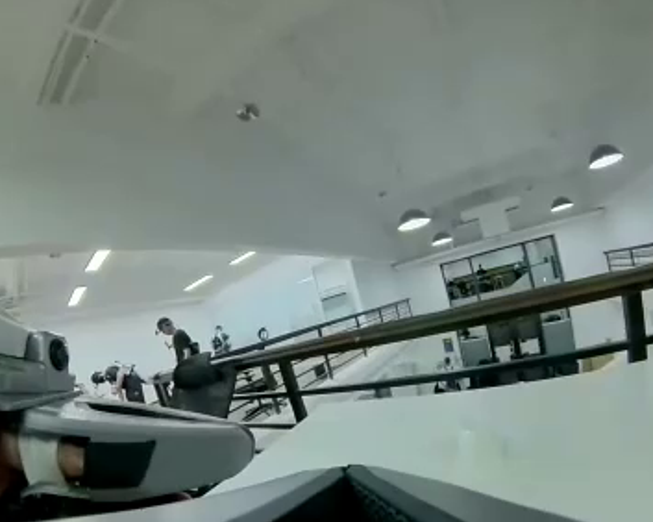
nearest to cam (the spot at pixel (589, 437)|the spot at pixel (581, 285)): the spot at pixel (589, 437)
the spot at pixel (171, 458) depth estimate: 9.4 centimetres
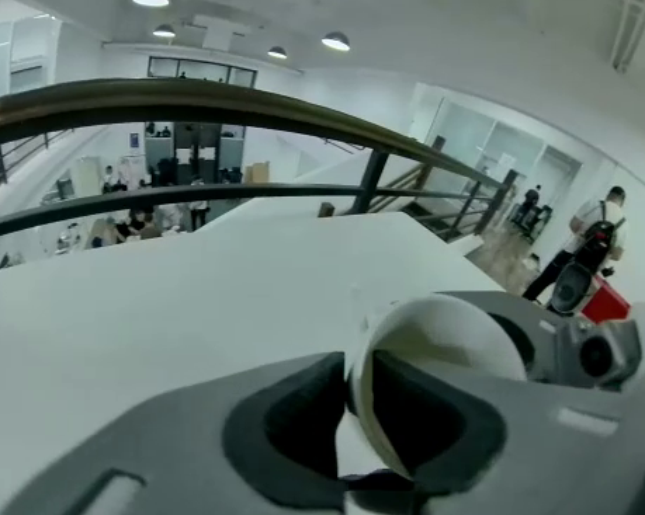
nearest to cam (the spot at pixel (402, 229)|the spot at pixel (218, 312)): the spot at pixel (218, 312)
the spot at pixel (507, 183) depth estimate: 244.2 centimetres
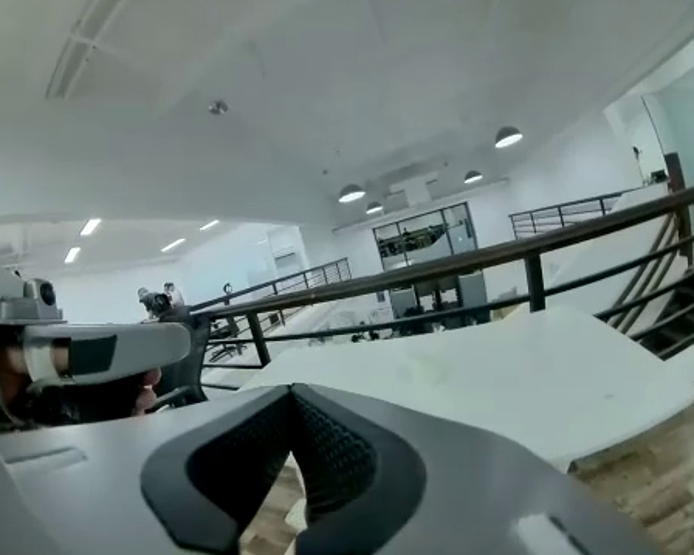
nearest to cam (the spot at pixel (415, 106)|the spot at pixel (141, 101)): the spot at pixel (141, 101)
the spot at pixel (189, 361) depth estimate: 120.4 centimetres
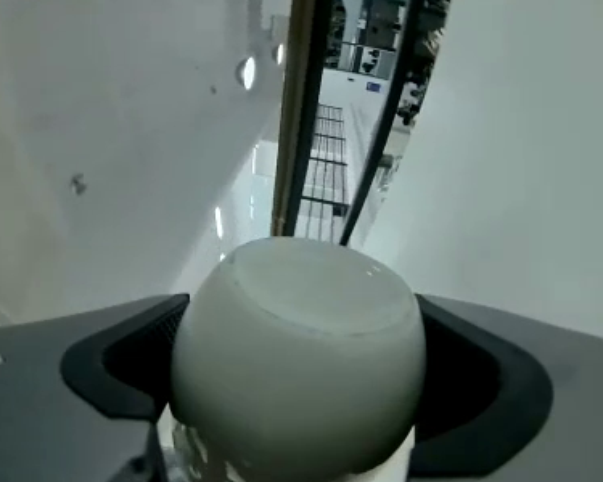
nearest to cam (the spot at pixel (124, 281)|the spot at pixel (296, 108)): the spot at pixel (296, 108)
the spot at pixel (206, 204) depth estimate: 397.3 centimetres
